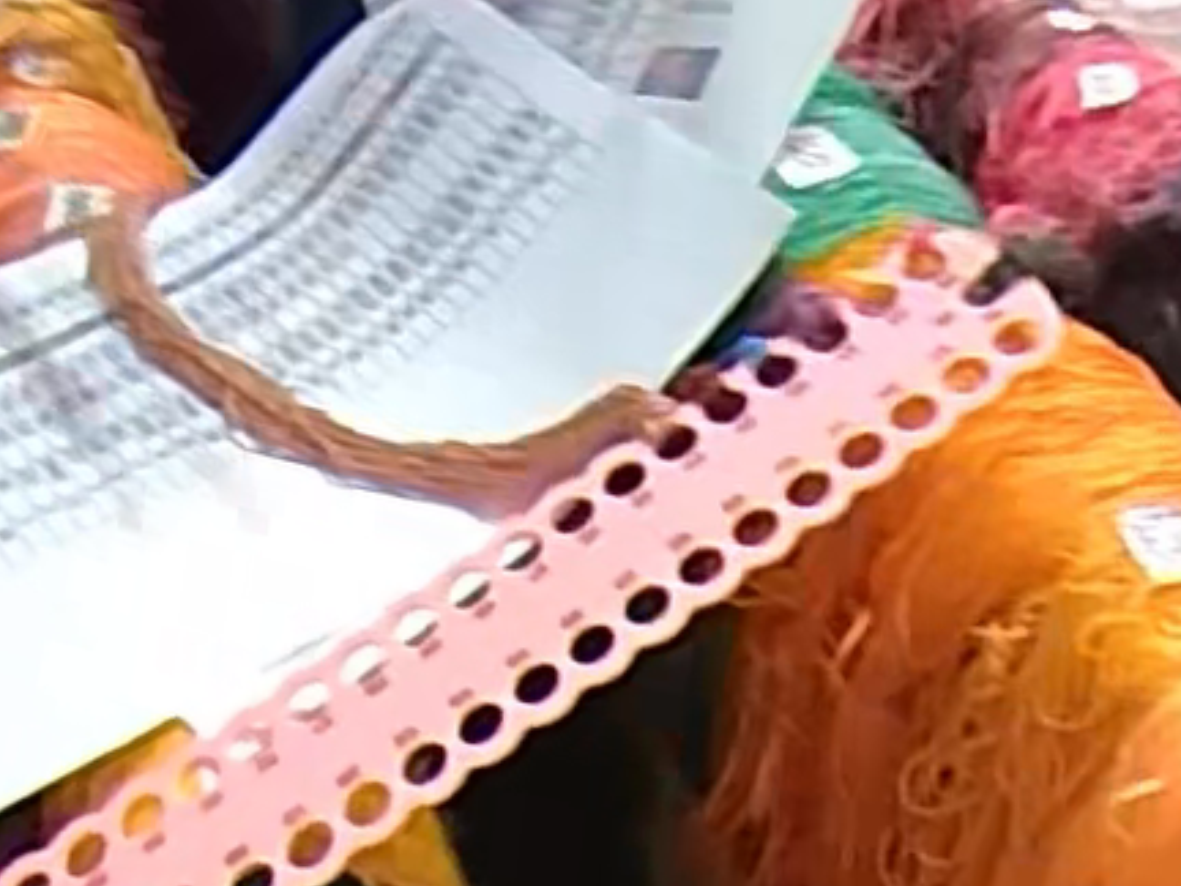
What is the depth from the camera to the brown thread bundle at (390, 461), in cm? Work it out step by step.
Edges: (86, 238), (646, 436)
Actual size parallel to the image plane ≈ 17.9 cm
Size in the image = √((646 − 86)² + (436 − 238)²) = 594 px
Focal length ≈ 1730 px
Distance = focal length × actual size / size in the image = 1730 × 17.9 / 594 = 52.1 cm
